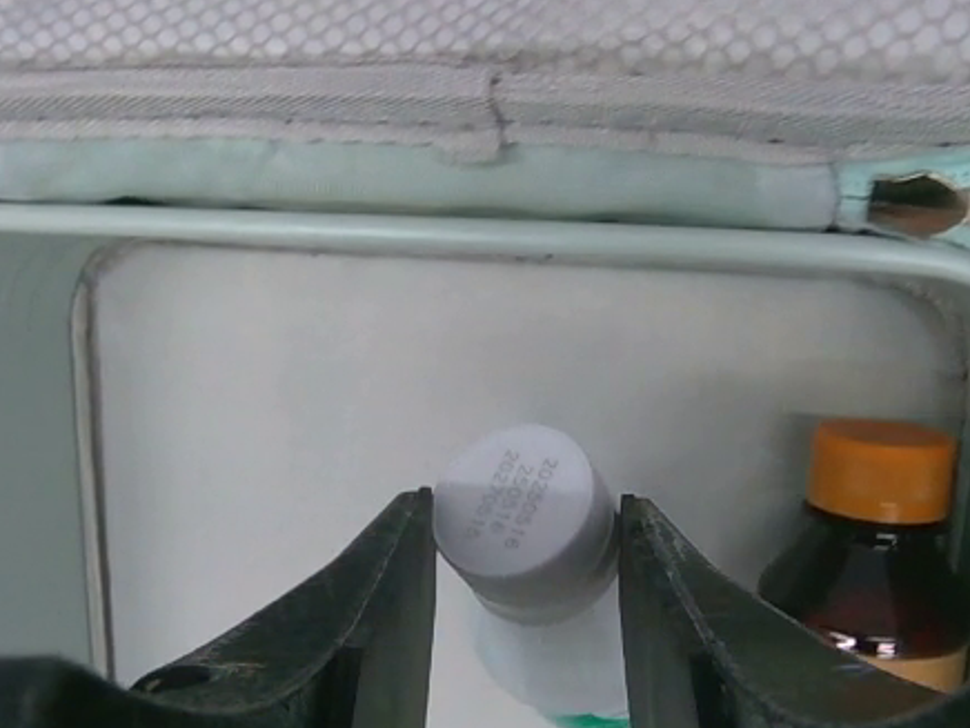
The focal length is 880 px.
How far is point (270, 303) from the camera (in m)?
0.236
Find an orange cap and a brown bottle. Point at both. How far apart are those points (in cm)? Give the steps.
Orange cap: at (879, 473), depth ≈ 17.5 cm
Brown bottle: at (864, 575), depth ≈ 17.7 cm
Gap across the image ≈ 2.1 cm
Depth gap = 17.7 - 17.5 = 0.2 cm
Straight-line distance = sqrt(gap across the image^2 + depth gap^2) = sqrt(2.1^2 + 0.2^2) = 2.1 cm
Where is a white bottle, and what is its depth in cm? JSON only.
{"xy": [523, 519], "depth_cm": 13.5}
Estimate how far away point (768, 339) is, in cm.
20.8
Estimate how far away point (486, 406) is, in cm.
22.7
